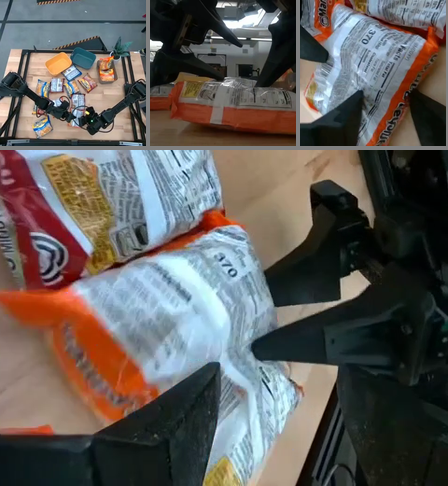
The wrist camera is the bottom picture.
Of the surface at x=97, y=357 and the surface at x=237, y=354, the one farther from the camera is the surface at x=237, y=354.
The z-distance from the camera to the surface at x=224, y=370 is 12.4 centimeters.
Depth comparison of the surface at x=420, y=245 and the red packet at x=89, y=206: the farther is the surface at x=420, y=245.
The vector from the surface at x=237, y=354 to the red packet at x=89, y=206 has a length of 7.7 centimeters.
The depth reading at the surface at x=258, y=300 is 14.2 centimeters.
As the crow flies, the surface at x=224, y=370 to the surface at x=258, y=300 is 3.9 centimeters.
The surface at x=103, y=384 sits 11.3 centimeters from the camera.
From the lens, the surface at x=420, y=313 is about 11.4 centimeters away.
